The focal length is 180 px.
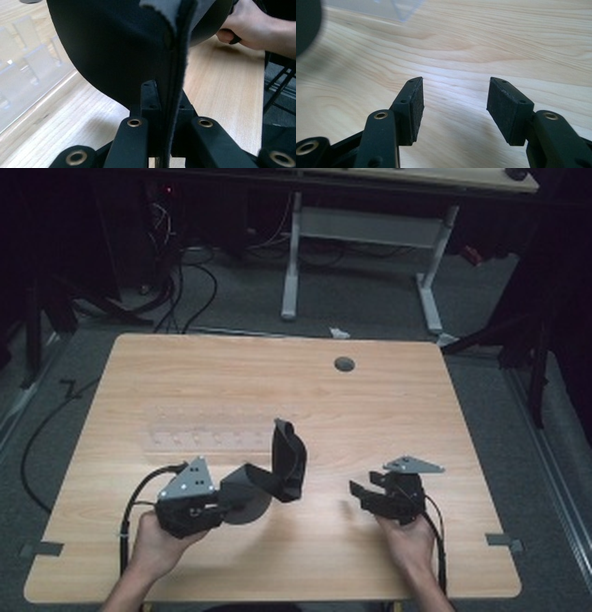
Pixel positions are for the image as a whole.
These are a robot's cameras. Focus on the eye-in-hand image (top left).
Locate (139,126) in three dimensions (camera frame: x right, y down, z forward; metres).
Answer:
(-0.004, 0.017, 0.072)

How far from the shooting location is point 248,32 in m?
0.319

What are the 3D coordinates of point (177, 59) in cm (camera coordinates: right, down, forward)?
(1.0, -0.9, 6.2)

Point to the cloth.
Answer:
(132, 48)

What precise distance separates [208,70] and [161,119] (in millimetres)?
292

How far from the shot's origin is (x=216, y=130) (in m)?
0.071

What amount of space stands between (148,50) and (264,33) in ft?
0.923

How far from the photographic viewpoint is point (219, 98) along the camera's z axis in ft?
0.997

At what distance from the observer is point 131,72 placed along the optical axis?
0.546 feet

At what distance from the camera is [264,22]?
0.317m

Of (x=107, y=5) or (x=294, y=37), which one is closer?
(x=107, y=5)

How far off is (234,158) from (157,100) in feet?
0.145

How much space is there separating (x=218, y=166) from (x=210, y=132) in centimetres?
1.8

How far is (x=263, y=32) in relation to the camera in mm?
319

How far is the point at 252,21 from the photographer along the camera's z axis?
12.27 inches

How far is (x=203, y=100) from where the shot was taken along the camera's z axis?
29.9 cm

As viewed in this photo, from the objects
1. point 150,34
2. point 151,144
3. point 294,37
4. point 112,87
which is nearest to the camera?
point 151,144

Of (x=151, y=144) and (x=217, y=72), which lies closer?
(x=151, y=144)
